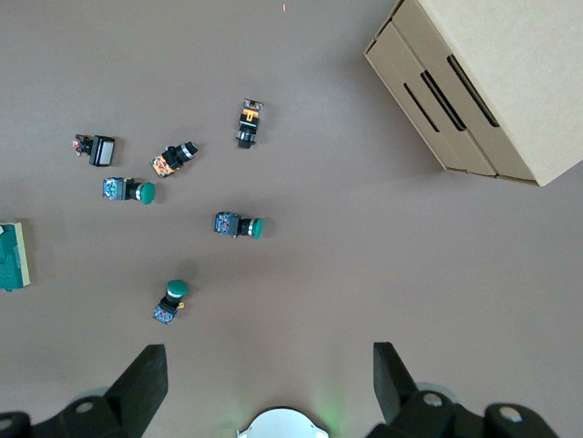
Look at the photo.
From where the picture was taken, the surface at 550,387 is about 69 centimetres away.
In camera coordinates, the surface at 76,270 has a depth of 66 centimetres.
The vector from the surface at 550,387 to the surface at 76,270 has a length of 95 centimetres.
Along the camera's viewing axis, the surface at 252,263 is 65 centimetres out.
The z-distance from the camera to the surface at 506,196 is 62 centimetres.
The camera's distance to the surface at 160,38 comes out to 57 centimetres.
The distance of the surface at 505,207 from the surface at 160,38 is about 65 centimetres.
